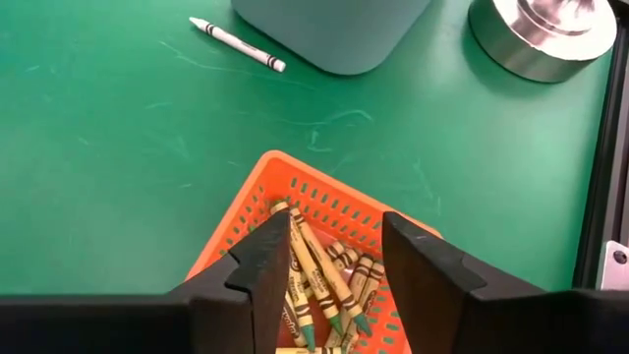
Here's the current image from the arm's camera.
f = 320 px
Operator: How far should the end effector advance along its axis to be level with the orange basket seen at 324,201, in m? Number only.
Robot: 0.080
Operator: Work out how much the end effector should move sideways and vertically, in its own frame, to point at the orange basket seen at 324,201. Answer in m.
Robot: left by 0.003 / down by 0.027
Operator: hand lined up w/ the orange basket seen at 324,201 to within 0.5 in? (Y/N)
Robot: N
